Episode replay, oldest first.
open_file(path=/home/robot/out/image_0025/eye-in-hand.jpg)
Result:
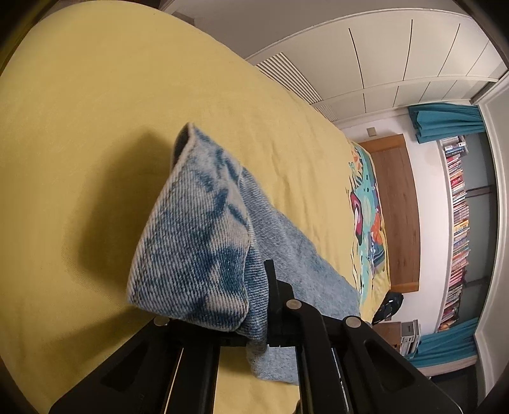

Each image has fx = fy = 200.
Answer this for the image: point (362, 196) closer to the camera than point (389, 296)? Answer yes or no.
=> Yes.
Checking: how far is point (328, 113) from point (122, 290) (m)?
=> 1.648
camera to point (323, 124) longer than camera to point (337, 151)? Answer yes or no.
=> No.
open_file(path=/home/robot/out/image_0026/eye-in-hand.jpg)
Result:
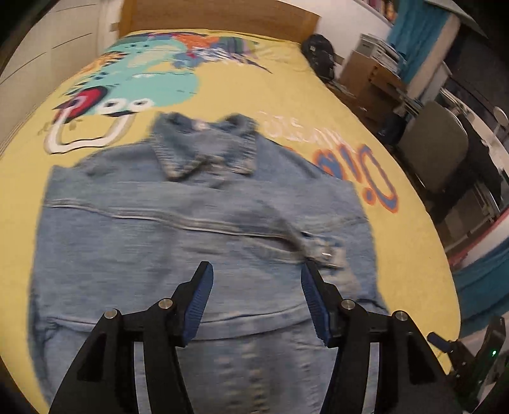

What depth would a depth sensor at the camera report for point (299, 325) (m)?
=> 0.184
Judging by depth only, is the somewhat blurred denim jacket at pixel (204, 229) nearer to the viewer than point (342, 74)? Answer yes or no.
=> Yes.
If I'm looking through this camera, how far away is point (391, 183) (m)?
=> 0.426
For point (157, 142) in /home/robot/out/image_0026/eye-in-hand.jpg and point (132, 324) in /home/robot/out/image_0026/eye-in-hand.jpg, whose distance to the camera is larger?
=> point (157, 142) in /home/robot/out/image_0026/eye-in-hand.jpg
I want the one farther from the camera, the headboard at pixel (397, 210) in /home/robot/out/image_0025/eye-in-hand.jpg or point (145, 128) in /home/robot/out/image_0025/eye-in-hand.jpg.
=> headboard at pixel (397, 210) in /home/robot/out/image_0025/eye-in-hand.jpg
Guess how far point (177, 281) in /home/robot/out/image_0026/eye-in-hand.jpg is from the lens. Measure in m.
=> 0.179
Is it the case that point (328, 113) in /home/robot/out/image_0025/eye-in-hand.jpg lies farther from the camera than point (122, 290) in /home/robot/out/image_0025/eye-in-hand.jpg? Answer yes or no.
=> Yes.
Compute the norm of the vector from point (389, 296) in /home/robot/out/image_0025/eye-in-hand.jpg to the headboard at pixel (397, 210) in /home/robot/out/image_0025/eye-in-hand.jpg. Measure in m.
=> 0.841
